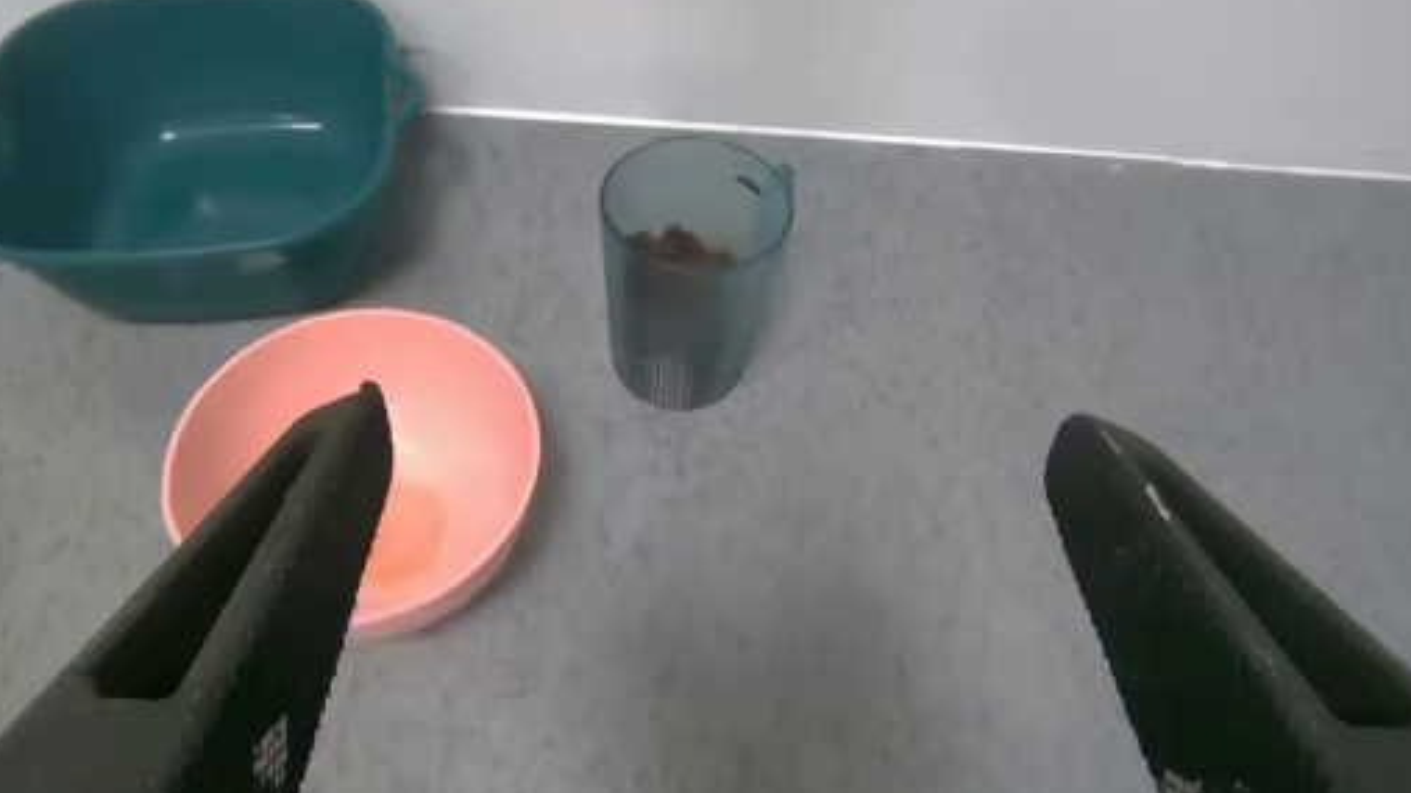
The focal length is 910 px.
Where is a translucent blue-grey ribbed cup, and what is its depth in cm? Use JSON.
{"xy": [694, 198], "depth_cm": 42.8}
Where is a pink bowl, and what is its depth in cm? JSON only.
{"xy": [455, 385], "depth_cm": 40.8}
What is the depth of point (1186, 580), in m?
0.092
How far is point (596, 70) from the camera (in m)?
0.551
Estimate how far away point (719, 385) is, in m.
0.451
